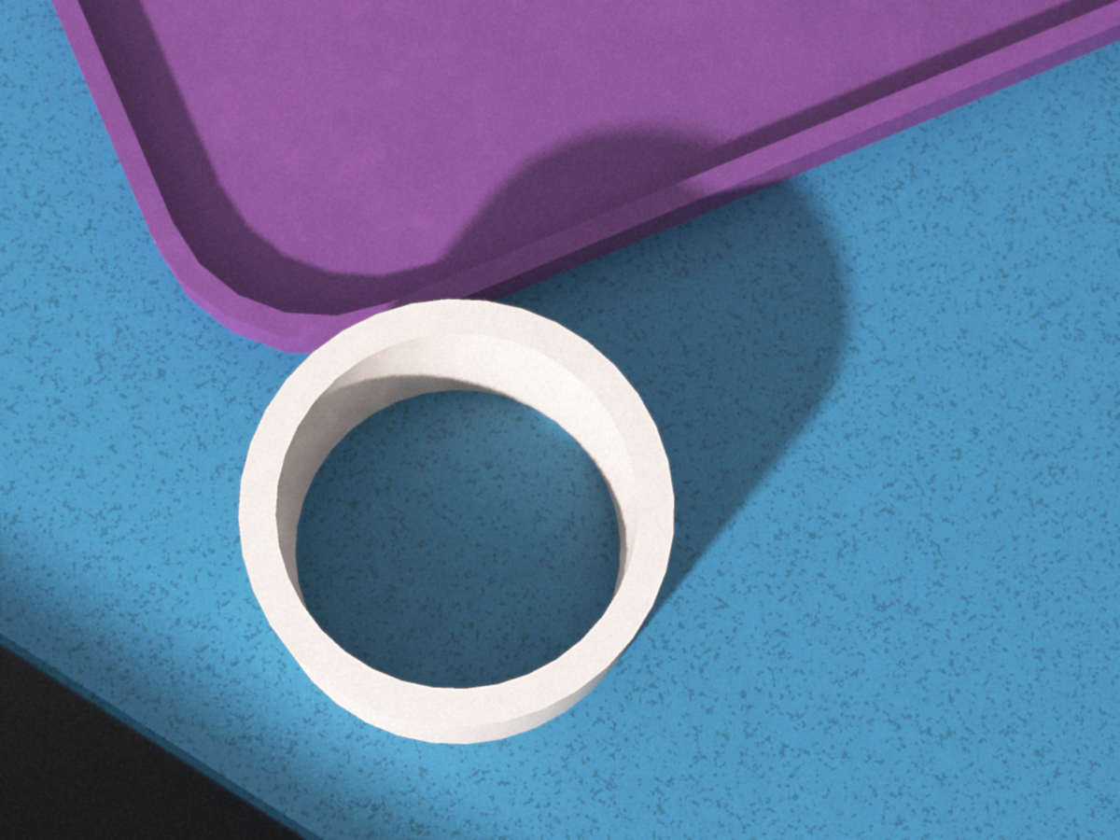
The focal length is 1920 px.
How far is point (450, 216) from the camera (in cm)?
46.6
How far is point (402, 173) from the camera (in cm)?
46.8
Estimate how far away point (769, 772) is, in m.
0.441
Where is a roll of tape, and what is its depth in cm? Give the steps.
Pixel: (438, 363)
Edges: (328, 342), (590, 690)
Apparent size = √((590 - 328)² + (690 - 342)²) = 436 px
Physical size ≈ 9.2 cm
Distance from the camera = focal length · physical size / apparent size = 1920 · 9.2 / 436 = 40.5 cm
